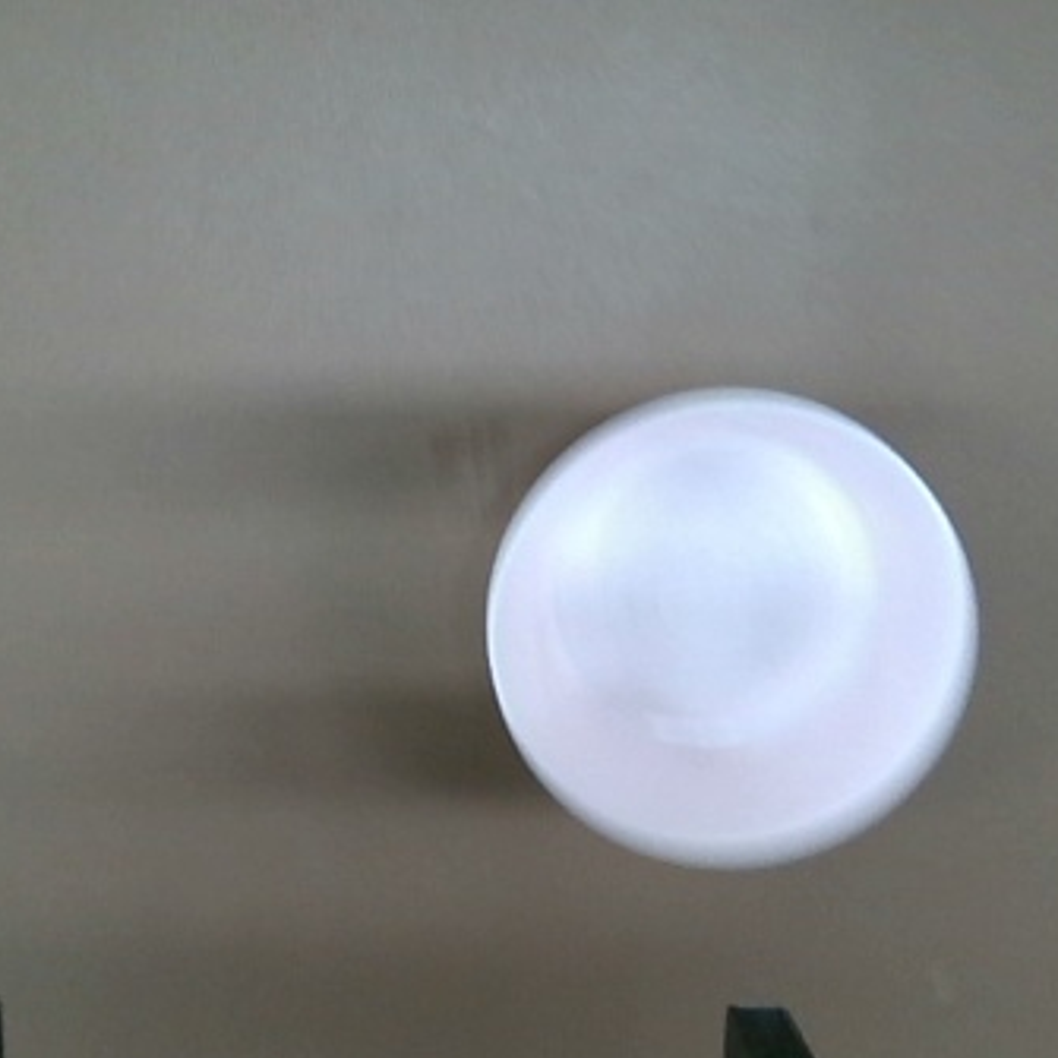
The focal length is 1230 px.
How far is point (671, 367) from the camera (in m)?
0.337
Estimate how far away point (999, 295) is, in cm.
32.6
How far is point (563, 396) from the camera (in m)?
0.341
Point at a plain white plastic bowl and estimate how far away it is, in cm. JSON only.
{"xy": [734, 601], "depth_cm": 34.6}
